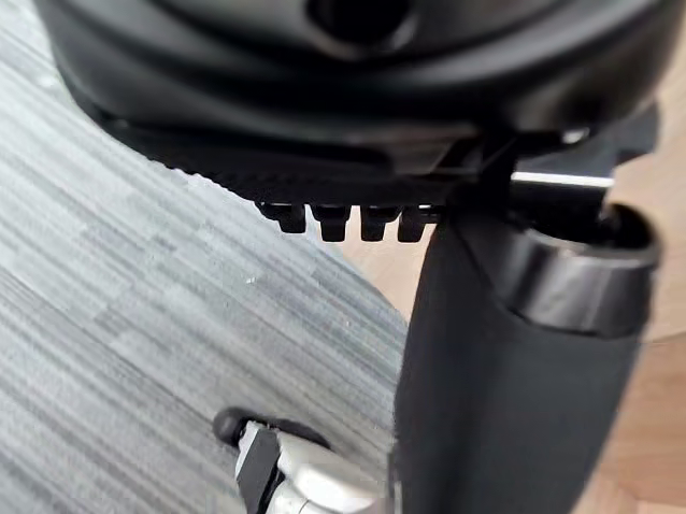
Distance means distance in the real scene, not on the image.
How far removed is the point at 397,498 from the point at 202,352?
0.527m

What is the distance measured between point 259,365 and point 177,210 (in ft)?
1.166

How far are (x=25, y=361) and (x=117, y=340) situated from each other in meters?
0.129

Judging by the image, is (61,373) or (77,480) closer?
(77,480)

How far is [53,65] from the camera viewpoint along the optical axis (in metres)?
0.770

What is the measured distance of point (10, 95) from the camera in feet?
2.338

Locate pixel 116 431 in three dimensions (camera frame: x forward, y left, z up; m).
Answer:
(0.486, 0.344, -0.266)

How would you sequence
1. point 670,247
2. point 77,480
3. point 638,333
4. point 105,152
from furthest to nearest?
point 105,152 > point 77,480 > point 670,247 > point 638,333

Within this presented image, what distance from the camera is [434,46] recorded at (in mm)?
39

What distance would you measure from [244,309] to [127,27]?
23.61 inches

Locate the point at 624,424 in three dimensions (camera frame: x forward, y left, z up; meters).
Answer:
(0.381, -0.359, -0.213)

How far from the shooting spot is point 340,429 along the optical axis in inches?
21.36

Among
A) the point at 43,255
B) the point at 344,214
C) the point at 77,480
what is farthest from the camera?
the point at 43,255

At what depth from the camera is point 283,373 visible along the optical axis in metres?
0.567

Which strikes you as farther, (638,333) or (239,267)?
(239,267)

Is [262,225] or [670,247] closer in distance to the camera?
[670,247]

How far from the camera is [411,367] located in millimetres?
62

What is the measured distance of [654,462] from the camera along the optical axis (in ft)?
1.306

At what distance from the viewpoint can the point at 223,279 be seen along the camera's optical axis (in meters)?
0.622

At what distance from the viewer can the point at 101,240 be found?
61.1 centimetres

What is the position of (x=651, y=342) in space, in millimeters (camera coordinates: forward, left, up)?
(279, -285, -79)

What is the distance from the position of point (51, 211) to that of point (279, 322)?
468 mm

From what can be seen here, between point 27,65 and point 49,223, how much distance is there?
0.447m
